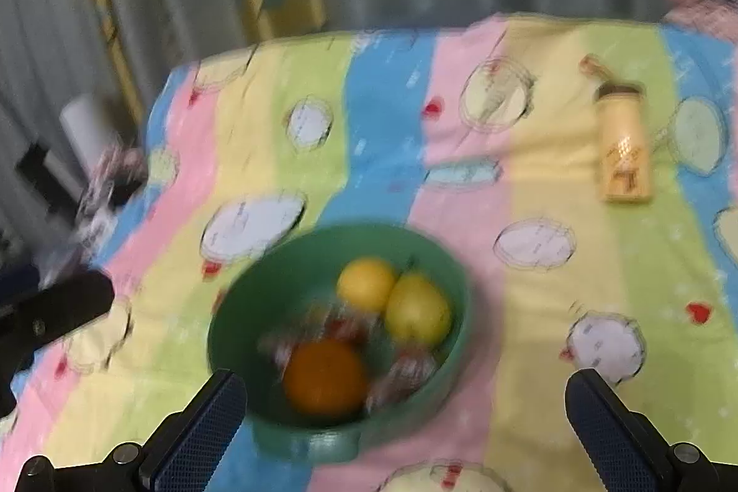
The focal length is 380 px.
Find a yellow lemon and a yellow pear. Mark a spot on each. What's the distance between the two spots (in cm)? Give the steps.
Yellow lemon: pixel (367, 280), depth ≈ 33.6 cm
Yellow pear: pixel (418, 314), depth ≈ 29.6 cm
Gap in the image plane ≈ 5.0 cm
Depth gap = 33.6 - 29.6 = 4.0 cm
Straight-line distance = √(gap in the image plane² + depth gap²) = √(5.0² + 4.0²) = 6.4 cm
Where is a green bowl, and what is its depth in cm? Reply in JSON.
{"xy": [294, 275], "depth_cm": 35.7}
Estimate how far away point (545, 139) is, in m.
0.46
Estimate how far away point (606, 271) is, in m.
0.34
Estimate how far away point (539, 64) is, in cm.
43.4
